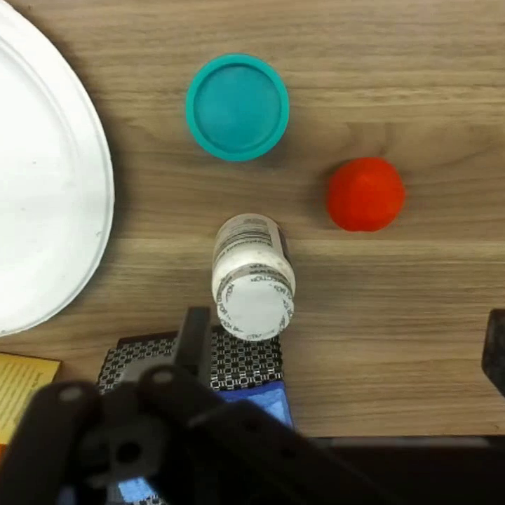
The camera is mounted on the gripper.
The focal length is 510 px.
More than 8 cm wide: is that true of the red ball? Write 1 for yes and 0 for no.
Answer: 0
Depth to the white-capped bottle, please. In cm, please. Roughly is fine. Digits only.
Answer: 25
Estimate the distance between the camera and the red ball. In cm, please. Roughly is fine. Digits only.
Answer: 28
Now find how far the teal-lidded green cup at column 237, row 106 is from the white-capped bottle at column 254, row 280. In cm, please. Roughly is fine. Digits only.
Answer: 9
